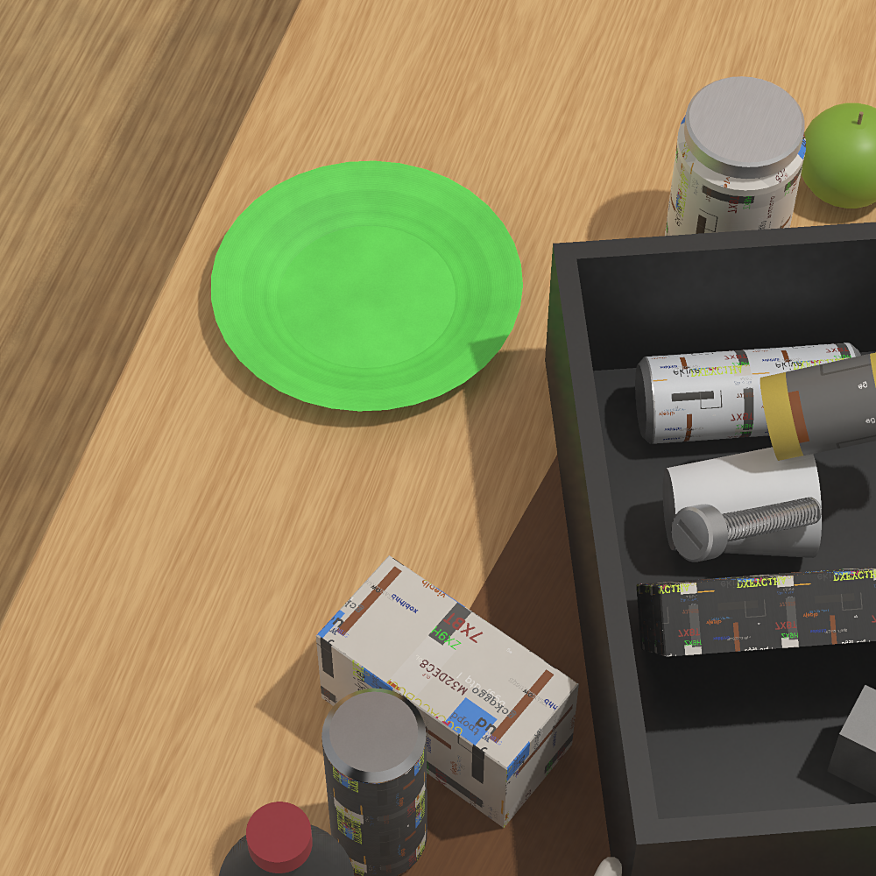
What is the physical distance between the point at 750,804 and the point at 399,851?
203mm

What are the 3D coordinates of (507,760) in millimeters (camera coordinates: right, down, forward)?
(37, 171, 1224)

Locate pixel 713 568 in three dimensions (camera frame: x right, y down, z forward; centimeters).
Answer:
(16.4, 7.7, 137.3)

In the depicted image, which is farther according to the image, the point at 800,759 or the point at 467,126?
the point at 467,126

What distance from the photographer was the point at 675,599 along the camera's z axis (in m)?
1.25

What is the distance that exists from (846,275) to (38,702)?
540 mm

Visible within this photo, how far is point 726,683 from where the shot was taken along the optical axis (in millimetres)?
1331

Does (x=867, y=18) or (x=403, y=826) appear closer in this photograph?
(x=403, y=826)

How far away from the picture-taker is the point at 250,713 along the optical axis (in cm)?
132.5

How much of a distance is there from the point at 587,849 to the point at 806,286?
1.205 ft

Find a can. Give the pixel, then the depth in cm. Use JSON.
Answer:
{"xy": [377, 780], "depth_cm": 115.9}

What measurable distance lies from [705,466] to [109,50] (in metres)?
1.60

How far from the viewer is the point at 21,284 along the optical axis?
2575 millimetres

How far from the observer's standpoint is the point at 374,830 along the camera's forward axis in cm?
120.9

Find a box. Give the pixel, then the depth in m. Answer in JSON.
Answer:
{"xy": [455, 686], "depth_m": 1.248}

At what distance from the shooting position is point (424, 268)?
149.5 centimetres

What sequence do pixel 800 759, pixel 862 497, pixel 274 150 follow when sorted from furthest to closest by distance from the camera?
pixel 274 150
pixel 862 497
pixel 800 759

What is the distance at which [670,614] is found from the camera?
4.085 feet

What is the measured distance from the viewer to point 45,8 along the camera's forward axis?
2.80 meters
